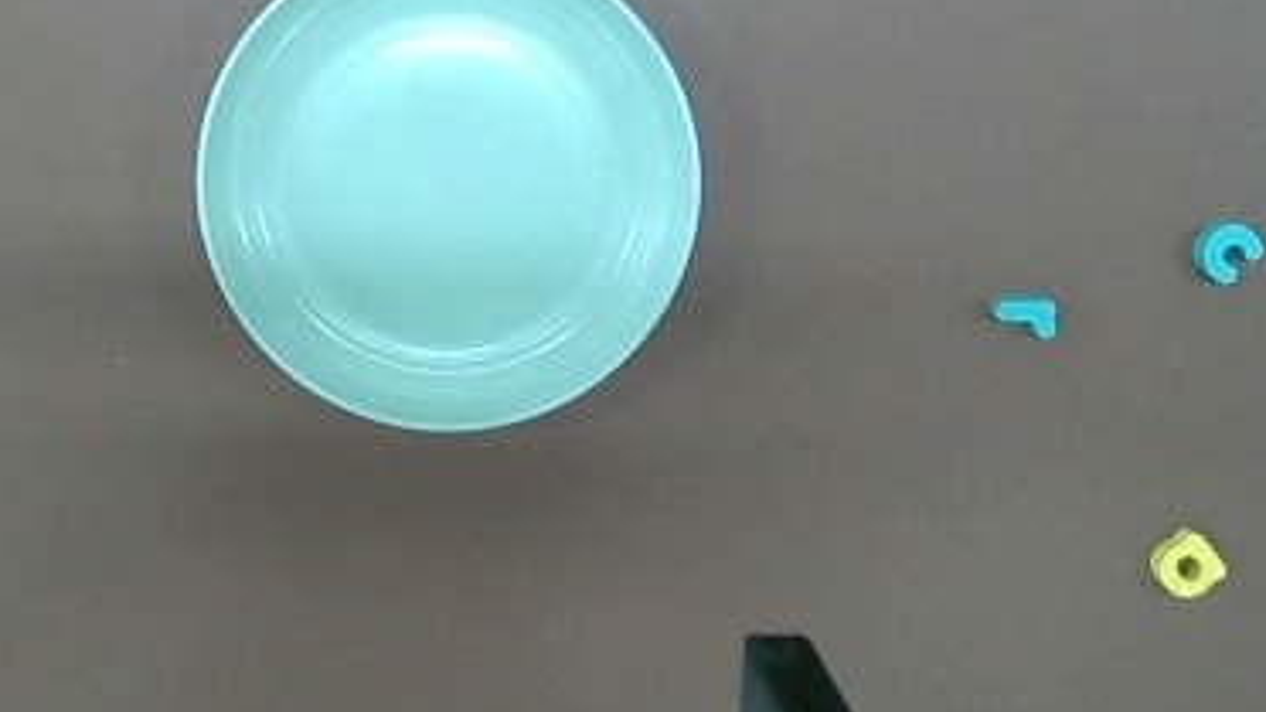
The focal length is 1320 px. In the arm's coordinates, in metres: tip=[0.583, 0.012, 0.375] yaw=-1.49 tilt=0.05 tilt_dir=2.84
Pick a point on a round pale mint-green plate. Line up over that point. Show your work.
Round pale mint-green plate: at (447, 175)
Spot straight below the gripper: (432, 191)
Offset right in the picture ≈ 0.006 m
Offset up in the picture ≈ 0.007 m
Picture right, in the arm's axes = (cos(yaw), sin(yaw)) = (cos(-1.49), sin(-1.49)) = (0.081, -0.997)
Picture up, in the arm's axes = (-sin(yaw), cos(yaw)) = (0.997, 0.081)
Move = offset right * picture right + offset up * picture up = 0.006 * (0.081, -0.997) + 0.007 * (0.997, 0.081) = (0.007, -0.005) m
Target = tip + move = (0.583, 0.012) + (0.007, -0.005) = (0.590, 0.007) m
Length of the move = sqrt(0.007^2 + (-0.005)^2) = 0.009 m
Lined up already (within 0.02 m)? 0.009 < 0.02, so yes
